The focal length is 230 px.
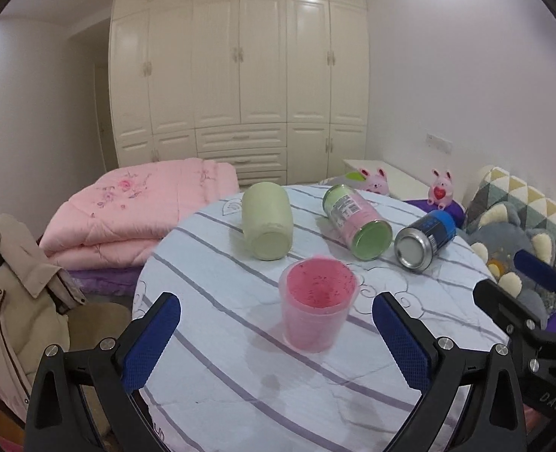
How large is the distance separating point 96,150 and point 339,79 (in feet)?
10.608

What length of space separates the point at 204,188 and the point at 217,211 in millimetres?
702

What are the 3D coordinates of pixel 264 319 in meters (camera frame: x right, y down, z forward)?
(-0.014, 0.096, 0.225)

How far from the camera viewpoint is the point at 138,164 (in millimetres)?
1808

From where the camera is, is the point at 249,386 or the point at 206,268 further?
the point at 206,268

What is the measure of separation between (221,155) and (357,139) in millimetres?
1290

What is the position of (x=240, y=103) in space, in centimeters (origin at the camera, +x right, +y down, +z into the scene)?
(-31.4, -102.4, 173.7)

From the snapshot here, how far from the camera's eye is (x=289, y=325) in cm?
18.1

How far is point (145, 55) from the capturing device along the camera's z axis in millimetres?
1338

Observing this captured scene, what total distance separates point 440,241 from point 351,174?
1291 mm

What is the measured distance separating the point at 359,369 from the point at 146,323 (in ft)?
0.591

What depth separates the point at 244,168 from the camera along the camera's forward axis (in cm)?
202.3

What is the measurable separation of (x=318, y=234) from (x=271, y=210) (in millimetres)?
98

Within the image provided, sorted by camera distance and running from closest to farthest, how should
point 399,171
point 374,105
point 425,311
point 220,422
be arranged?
point 220,422
point 425,311
point 399,171
point 374,105

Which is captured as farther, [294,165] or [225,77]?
[294,165]

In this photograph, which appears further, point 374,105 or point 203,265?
point 374,105

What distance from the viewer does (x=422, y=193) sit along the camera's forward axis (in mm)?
1202

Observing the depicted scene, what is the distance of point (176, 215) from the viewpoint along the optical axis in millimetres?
802

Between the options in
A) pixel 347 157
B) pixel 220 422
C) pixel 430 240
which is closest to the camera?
pixel 220 422

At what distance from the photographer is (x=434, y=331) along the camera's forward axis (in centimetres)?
19.3

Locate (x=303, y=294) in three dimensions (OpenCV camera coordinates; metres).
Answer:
(0.025, 0.067, 0.221)

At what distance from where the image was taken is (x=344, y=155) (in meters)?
2.111

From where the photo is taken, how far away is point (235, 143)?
1.899 m
